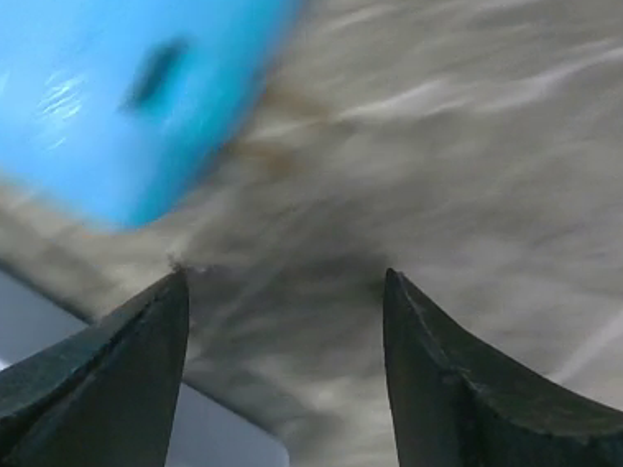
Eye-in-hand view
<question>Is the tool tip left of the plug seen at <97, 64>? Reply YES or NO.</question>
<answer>NO.</answer>
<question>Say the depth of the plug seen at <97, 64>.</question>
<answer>113 mm.</answer>
